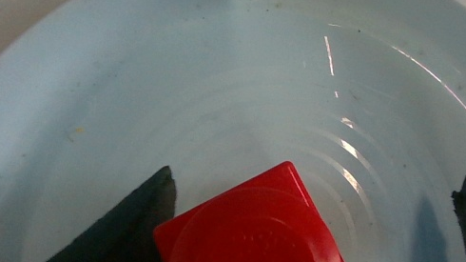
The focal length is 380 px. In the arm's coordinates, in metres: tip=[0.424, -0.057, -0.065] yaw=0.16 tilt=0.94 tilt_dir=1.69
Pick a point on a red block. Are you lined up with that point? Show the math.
Red block: at (256, 243)
Where the gripper would land if it went straight down: (307, 188)
Error right in the picture ≈ -0.015 m
Error up in the picture ≈ -0.017 m
Picture right, in the arm's axes = (cos(yaw), sin(yaw)) = (cos(0.16), sin(0.16)) = (0.987, 0.159)
Picture up, in the arm's axes = (-sin(yaw), cos(yaw)) = (-0.159, 0.987)
Move = error right · picture right + error up · picture up = -0.015 · (0.987, 0.159) + (-0.017) · (-0.159, 0.987) = (-0.012, -0.019) m
New position = tip + move = (0.424, -0.057) + (-0.012, -0.019) = (0.412, -0.076) m
Length of the move = √((-0.012)² + (-0.019)²) = 0.022 m
Lined up (within 0.02 m)? 0.022 ≥ 0.02, so no
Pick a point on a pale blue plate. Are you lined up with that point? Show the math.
Pale blue plate: at (161, 48)
Where the gripper would land if it went straight down: (307, 188)
Error right in the picture ≈ -0.049 m
Error up in the picture ≈ 0.044 m
Picture right, in the arm's axes = (cos(yaw), sin(yaw)) = (cos(0.16), sin(0.16)) = (0.987, 0.159)
Picture up, in the arm's axes = (-sin(yaw), cos(yaw)) = (-0.159, 0.987)
Move = error right · picture right + error up · picture up = -0.049 · (0.987, 0.159) + 0.044 · (-0.159, 0.987) = (-0.055, 0.036) m
New position = tip + move = (0.424, -0.057) + (-0.055, 0.036) = (0.369, -0.021) m
Length of the move = √((-0.055)² + 0.036²) = 0.066 m
Lined up (within 0.02 m)? 0.066 ≥ 0.02, so no
